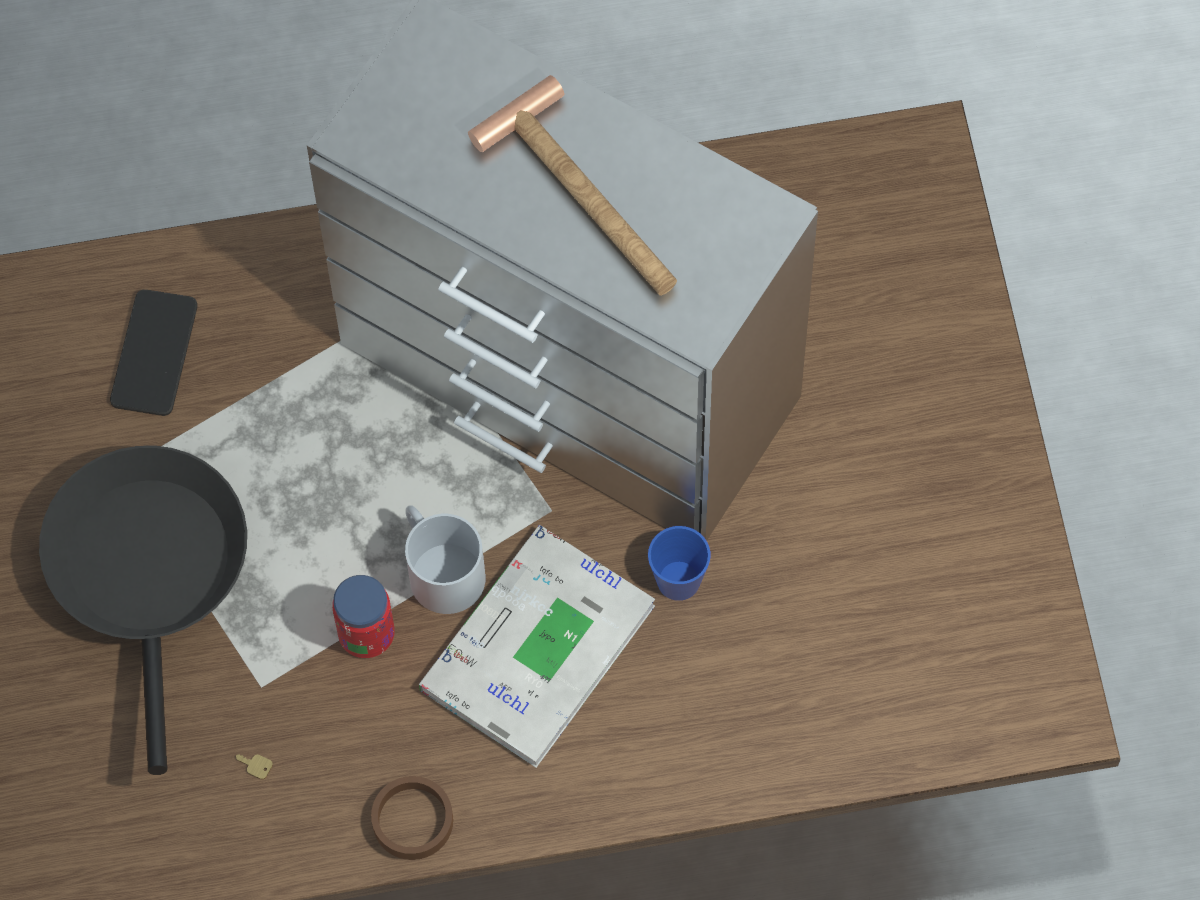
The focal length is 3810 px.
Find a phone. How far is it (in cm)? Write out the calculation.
Position in the image: (153, 352)
Edge pixels: (123, 344), (184, 360)
Size in the image = √((184 - 123)² + (360 - 344)²) = 63 px
True size ≈ 7.6 cm
Distance from the camera = focal length · true size / size in the image = 3810 · 7.6 / 63 = 459.6 cm
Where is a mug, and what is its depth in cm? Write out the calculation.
Position in the image: (444, 561)
Edge pixels: (445, 514), (445, 613)
Size in the image = 613 - 514 = 99 px
True size ≈ 11.5 cm
Distance from the camera = focal length · true size / size in the image = 3810 · 11.5 / 99 = 442.6 cm
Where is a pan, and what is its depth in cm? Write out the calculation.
Position in the image: (144, 555)
Edge pixels: (41, 565), (194, 622)
Size in the image = √((194 - 41)² + (622 - 565)²) = 163 px
True size ≈ 18.8 cm
Distance from the camera = focal length · true size / size in the image = 3810 · 18.8 / 163 = 439.4 cm
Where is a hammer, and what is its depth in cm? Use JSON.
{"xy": [569, 175], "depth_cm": 403.5}
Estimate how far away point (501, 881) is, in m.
4.978
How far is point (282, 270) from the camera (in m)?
4.561
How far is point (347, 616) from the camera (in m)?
4.268
